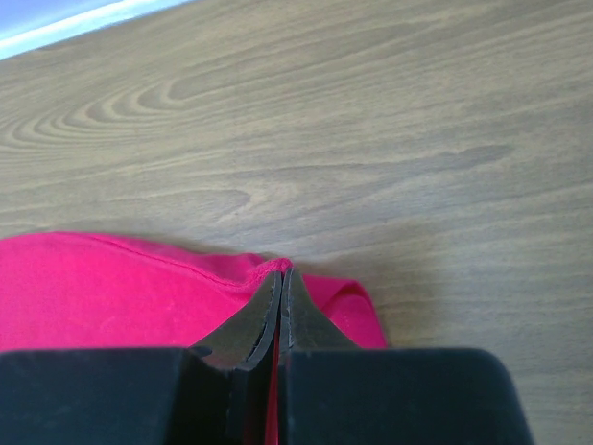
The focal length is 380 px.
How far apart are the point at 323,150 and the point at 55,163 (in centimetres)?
18.9

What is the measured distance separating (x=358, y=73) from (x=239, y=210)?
0.100 metres

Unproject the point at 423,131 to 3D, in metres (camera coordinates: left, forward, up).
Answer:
(-0.065, 0.193, 0.046)

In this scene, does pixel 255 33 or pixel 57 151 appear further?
pixel 57 151

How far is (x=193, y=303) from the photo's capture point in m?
0.212

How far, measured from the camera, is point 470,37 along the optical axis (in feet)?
0.631

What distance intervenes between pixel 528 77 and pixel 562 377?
0.139 m

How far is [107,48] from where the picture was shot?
0.857ft

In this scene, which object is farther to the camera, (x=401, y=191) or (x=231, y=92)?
(x=231, y=92)

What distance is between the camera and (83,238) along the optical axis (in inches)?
9.45

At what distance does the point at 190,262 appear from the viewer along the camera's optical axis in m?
0.213

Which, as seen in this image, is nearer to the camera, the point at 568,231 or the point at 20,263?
the point at 568,231

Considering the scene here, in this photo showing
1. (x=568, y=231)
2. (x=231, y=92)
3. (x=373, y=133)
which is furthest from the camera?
(x=231, y=92)

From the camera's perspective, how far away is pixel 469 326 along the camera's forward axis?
174 mm

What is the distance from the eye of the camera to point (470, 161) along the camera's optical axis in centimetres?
18.4

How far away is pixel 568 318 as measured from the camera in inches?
6.44

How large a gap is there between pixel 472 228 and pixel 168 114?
0.618ft

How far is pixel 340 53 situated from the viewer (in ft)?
0.694

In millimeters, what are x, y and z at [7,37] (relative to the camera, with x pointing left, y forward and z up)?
(222, 291, 142)

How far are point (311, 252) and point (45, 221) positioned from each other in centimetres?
18.8

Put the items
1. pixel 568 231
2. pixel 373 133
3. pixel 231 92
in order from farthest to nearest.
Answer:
pixel 231 92 → pixel 373 133 → pixel 568 231

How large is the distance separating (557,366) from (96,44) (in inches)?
13.06

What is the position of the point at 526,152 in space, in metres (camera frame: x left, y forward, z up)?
(-0.108, 0.178, 0.033)
